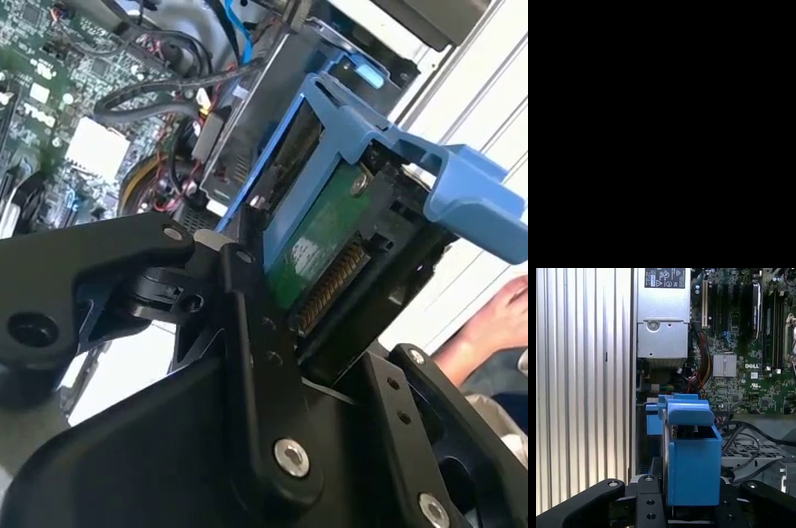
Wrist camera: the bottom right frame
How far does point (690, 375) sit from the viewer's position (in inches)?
15.50

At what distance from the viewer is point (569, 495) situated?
427 millimetres

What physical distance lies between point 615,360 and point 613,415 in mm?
110

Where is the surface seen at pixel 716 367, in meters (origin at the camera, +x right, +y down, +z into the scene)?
(0.095, -0.056, 0.407)

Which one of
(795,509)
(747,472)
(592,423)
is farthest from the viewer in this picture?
(592,423)

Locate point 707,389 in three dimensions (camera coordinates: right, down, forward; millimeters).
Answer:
(79, -16, 412)

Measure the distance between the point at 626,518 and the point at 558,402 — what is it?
38.5cm

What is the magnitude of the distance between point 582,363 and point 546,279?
18.2 cm

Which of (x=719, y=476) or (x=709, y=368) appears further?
(x=709, y=368)

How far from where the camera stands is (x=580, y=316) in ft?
1.39

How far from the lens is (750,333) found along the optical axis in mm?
352

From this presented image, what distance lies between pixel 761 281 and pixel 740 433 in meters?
0.27

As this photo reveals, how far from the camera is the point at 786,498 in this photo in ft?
0.30

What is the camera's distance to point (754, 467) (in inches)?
13.36

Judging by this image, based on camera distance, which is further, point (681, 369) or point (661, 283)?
point (681, 369)

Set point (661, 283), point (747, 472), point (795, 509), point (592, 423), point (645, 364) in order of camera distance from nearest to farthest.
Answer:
point (795, 509)
point (661, 283)
point (645, 364)
point (747, 472)
point (592, 423)

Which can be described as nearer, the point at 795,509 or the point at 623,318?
the point at 795,509

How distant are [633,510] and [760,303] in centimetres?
35.8

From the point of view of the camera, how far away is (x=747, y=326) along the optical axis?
364 millimetres

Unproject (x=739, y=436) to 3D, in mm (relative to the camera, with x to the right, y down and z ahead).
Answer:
(146, 77, 431)

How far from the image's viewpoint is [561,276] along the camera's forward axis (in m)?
0.42

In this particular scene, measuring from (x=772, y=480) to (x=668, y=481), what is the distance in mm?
277

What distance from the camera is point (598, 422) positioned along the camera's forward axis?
1.414ft
